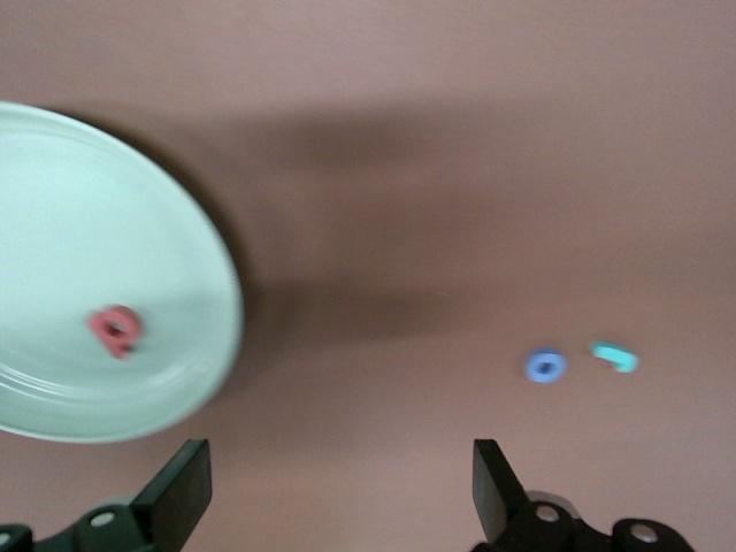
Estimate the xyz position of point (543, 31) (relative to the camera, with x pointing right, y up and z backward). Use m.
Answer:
(0.086, 0.125, -0.221)

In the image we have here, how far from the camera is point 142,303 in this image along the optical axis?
26.0cm

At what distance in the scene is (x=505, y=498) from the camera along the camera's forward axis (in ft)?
0.377

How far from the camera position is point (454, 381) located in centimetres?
31.0

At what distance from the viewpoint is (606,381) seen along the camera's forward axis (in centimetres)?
32.2

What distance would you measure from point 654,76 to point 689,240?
4.20 inches

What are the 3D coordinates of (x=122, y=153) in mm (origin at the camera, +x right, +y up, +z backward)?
(-117, 60, -208)

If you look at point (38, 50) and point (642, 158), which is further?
point (642, 158)

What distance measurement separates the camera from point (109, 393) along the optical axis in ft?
0.915

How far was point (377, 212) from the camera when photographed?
0.254 m

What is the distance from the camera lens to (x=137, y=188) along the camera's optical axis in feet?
0.751

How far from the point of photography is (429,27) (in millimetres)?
216

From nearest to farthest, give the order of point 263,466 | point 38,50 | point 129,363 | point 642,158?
point 38,50 → point 642,158 → point 129,363 → point 263,466

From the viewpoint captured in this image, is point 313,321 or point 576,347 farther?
point 576,347

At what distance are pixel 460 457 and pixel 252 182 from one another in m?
0.252

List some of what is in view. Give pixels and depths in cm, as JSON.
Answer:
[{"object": "green plate", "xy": [173, 289], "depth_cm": 25.8}]

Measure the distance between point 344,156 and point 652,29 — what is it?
0.170 meters

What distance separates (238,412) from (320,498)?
104 millimetres
